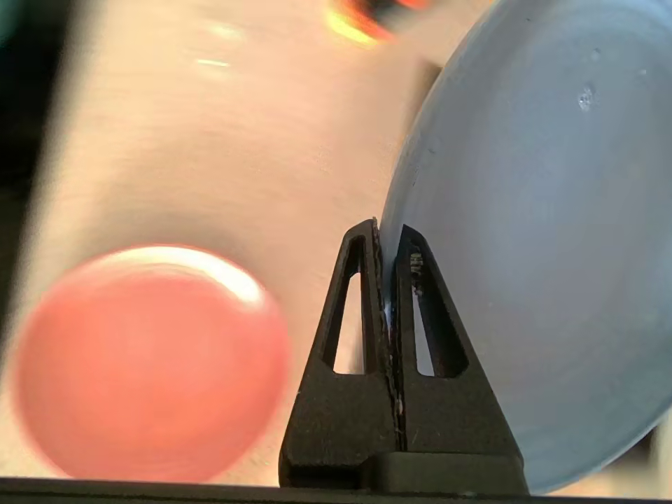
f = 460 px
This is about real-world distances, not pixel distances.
Q: Let me check the distance from the spot at (330,159) to the spot at (222,460).
A: 28 cm.
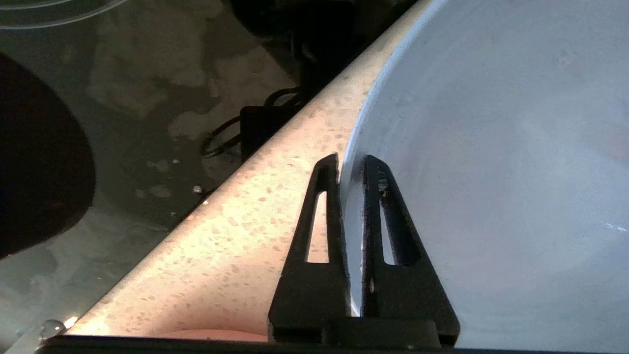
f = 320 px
Q: Let me check the distance from the spot at (226,214) to the plate seen at (492,172).
A: 12 cm.
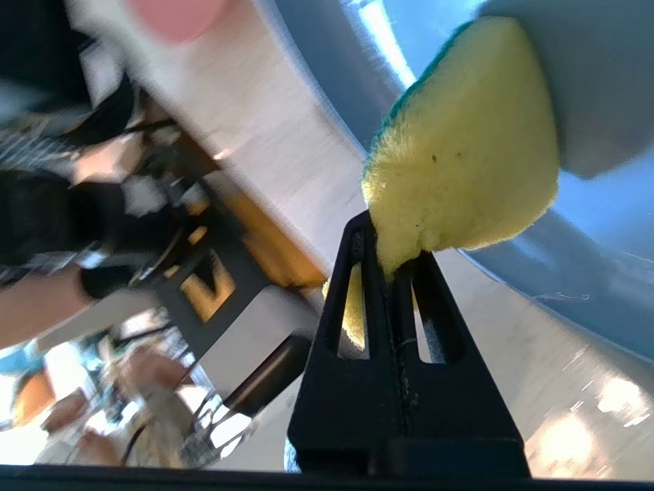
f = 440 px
Q: Let me check the distance from the spot at (266,33) to the spot at (557,465).
A: 34 cm.
